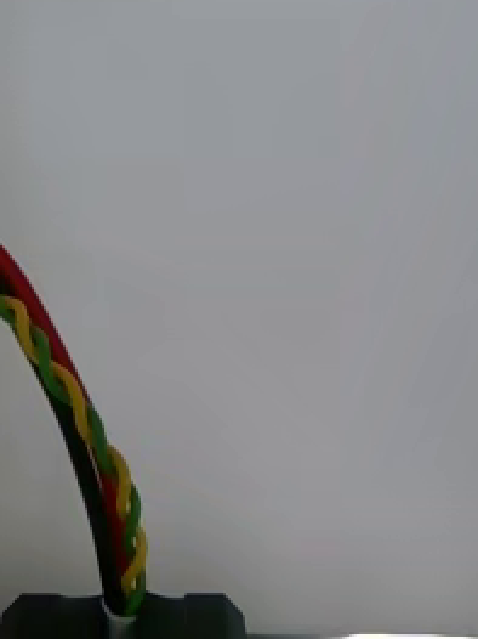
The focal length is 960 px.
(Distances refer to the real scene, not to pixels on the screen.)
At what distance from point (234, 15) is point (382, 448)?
102mm

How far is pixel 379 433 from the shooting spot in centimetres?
22.3

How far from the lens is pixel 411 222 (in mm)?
202

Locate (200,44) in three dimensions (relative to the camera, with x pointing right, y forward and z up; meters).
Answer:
(-0.007, 0.184, 0.054)

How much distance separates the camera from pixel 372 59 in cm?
18.7

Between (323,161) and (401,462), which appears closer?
(323,161)

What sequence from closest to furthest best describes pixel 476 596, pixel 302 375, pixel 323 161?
pixel 323 161, pixel 302 375, pixel 476 596

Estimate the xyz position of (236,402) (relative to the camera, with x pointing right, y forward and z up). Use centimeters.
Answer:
(-0.1, 21.8, -1.7)

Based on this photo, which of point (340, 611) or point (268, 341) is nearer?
point (268, 341)

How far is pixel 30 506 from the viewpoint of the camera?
228 millimetres

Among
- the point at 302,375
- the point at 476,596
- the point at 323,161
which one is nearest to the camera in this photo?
the point at 323,161

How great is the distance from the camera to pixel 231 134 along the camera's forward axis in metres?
0.192

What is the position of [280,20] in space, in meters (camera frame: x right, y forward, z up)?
(0.008, 0.182, 0.058)

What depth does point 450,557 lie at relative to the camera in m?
0.238

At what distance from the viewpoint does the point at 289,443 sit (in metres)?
0.223

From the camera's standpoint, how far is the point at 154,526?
0.759ft

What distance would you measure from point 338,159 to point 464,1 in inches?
1.53

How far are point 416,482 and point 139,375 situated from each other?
67 millimetres

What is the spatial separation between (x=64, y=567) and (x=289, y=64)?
0.129 meters

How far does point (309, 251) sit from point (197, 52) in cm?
4.8

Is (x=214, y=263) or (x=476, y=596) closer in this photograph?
(x=214, y=263)

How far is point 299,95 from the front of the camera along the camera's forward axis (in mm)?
189
